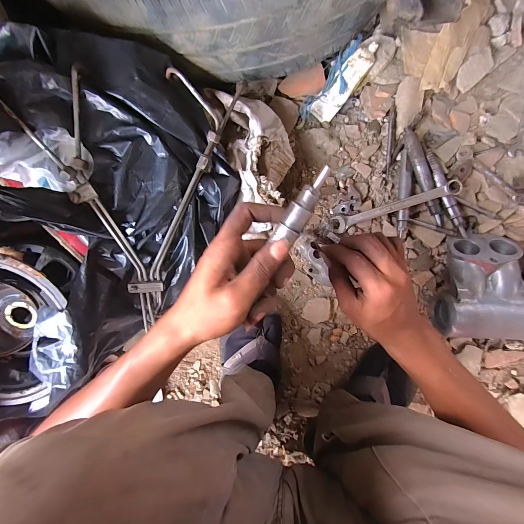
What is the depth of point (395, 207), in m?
0.46
